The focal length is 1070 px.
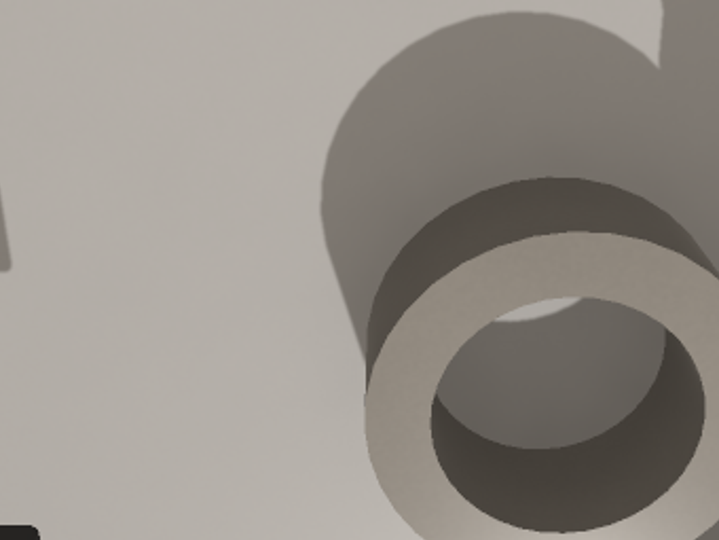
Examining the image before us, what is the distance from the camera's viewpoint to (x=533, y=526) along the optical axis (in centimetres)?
13.3

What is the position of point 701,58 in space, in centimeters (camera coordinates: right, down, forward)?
(4.1, -2.5, 12.8)

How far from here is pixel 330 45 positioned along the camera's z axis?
0.420 feet

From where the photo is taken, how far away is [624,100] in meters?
0.130

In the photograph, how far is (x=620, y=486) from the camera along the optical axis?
13.7cm

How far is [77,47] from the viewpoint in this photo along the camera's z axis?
0.129 metres

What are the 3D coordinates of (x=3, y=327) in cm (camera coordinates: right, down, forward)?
(-4.8, 0.8, 14.4)

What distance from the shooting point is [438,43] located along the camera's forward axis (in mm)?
128

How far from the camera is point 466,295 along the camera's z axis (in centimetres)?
12.0

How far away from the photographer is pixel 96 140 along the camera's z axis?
13.3 centimetres

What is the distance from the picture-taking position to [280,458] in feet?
0.495

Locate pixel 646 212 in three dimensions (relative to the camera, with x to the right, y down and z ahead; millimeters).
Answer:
(34, -7, 128)
